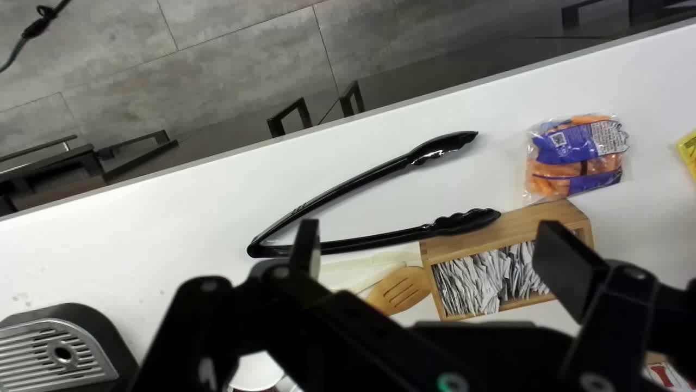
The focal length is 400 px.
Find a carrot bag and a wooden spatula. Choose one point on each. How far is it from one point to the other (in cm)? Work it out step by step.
Carrot bag: pixel (577, 158), depth ≈ 41.0 cm
Wooden spatula: pixel (399, 291), depth ≈ 50.8 cm
Gap in the image plane ≈ 23.4 cm
Depth gap = 50.8 - 41.0 = 9.8 cm
Total distance = sqrt(gap in the image plane^2 + depth gap^2) = sqrt(23.4^2 + 9.8^2) = 25.4 cm
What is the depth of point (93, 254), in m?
0.55
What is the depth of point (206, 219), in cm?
51.2
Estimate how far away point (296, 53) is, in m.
1.22
